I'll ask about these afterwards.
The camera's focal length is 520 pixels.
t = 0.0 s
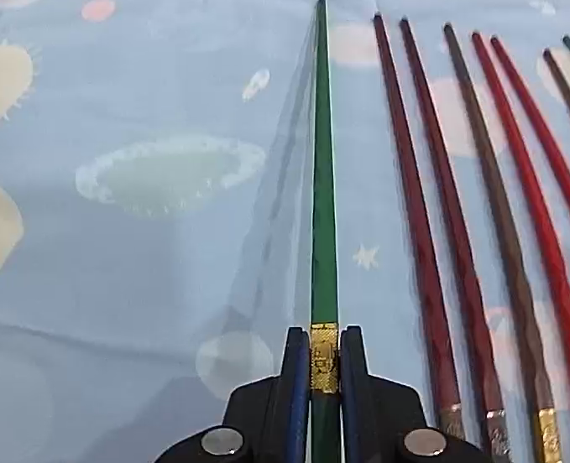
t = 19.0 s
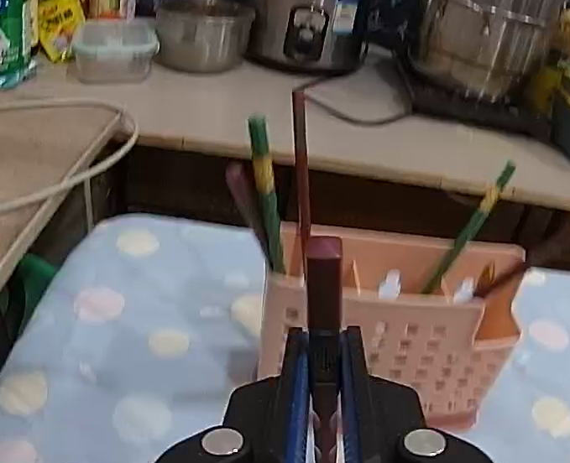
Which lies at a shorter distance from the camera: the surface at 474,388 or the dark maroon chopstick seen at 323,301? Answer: the dark maroon chopstick seen at 323,301
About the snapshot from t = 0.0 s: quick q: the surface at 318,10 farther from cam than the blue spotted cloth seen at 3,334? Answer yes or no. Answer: yes
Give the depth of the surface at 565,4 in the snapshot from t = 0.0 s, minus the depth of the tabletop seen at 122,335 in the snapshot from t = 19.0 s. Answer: -155 mm
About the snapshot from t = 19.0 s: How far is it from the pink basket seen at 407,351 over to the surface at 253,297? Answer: approximately 203 mm
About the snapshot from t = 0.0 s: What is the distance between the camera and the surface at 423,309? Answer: approximately 169 mm
